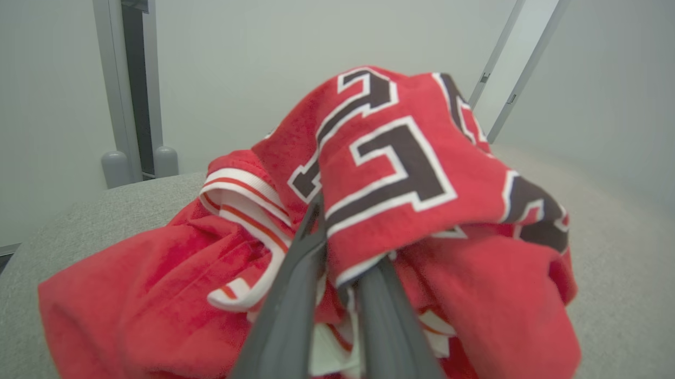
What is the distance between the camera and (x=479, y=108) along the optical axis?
1045mm

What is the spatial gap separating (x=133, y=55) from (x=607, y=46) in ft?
3.709

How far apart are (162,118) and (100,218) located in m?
0.315

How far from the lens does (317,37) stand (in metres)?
0.541

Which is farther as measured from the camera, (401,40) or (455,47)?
(455,47)

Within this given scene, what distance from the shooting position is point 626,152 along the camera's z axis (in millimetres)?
691

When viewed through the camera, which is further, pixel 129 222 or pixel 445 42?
pixel 445 42

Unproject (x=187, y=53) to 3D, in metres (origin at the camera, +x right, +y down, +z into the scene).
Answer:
(-0.249, -0.226, 0.429)

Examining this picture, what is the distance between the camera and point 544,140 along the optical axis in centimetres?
87.1

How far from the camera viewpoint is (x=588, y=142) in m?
0.763

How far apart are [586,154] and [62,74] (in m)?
1.220

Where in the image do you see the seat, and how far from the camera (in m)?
(102, 204), 0.228 m

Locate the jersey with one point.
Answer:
(394, 172)

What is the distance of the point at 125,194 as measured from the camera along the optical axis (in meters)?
0.247

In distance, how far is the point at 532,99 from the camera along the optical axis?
894mm

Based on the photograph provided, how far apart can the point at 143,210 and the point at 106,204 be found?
41mm

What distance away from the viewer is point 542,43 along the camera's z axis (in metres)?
0.835

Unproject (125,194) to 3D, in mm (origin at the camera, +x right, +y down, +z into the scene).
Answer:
(-202, 5, 247)

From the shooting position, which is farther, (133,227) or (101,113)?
(101,113)
